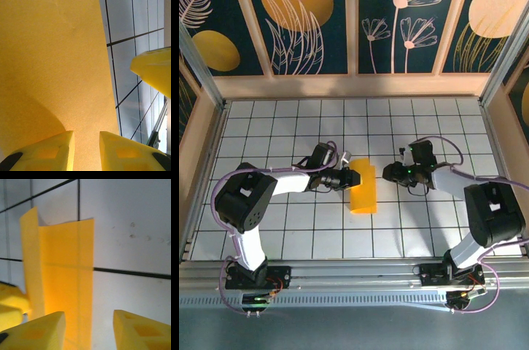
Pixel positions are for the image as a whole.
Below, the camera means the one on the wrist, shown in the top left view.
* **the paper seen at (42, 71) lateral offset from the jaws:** 4 centimetres to the left
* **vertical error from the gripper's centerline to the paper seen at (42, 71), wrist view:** 3 centimetres up
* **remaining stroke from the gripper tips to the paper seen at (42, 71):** 4 centimetres
